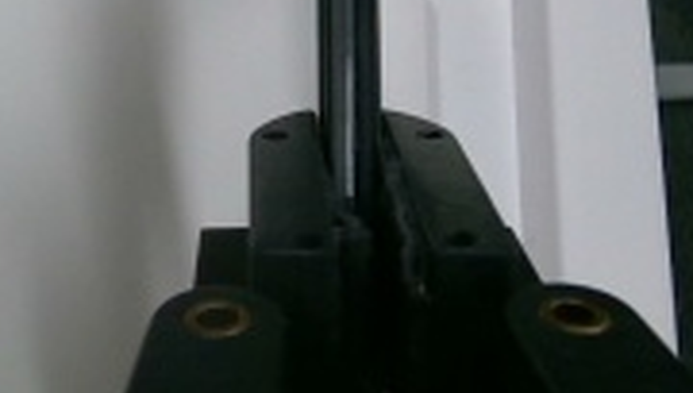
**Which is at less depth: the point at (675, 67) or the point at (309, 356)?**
point at (309, 356)

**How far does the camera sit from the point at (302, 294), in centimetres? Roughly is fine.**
8

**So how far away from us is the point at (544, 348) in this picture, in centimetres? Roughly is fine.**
7

